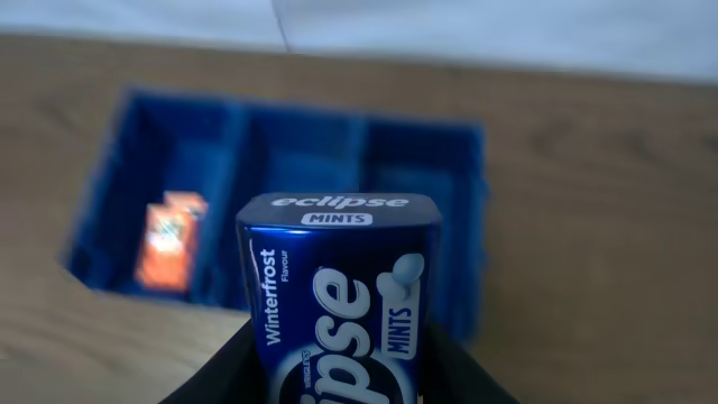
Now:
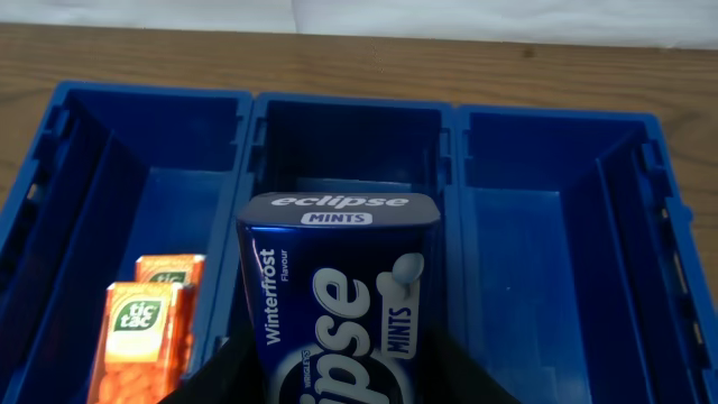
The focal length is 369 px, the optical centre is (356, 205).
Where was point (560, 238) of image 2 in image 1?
[445, 204]
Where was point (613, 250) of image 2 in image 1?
[458, 211]
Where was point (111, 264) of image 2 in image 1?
[148, 200]
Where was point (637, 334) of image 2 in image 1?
[457, 261]
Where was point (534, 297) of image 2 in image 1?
hidden
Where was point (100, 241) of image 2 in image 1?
[142, 185]
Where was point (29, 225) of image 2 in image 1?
[106, 172]
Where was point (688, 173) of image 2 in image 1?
[552, 164]
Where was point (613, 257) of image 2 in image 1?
[458, 215]
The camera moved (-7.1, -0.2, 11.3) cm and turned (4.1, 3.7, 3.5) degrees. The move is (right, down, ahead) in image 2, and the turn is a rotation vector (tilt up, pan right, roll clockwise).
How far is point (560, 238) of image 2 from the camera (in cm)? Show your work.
Same point in image 1: (445, 204)
Lens distortion: small
Corrected for the turn = (445, 204) rotated by (-4.1, -3.7, -3.5) degrees = (421, 226)
Parallax in x = 421 − 560 = -139 px
Pixels from centre = 421 − 356 = 65 px
Depth = (focal length × move right − pixels from centre × move ahead) / parallax = (369 × (-7.1) − 65 × 11.3) / (-139) = (-2619.9 − 734.5) / (-139) = -3354.4 / (-139) = 24.1 cm
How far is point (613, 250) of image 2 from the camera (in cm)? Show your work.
Same point in image 1: (458, 211)
Lens distortion: small
Corrected for the turn = (458, 211) rotated by (-4.1, -3.7, -3.5) degrees = (434, 232)
Parallax in x = 434 − 613 = -179 px
Pixels from centre = 434 − 356 = 78 px
Depth = (focal length × move right − pixels from centre × move ahead) / parallax = (369 × (-7.1) − 78 × 11.3) / (-179) = (-2619.9 − 881.4) / (-179) = -3501.3 / (-179) = 19.6 cm
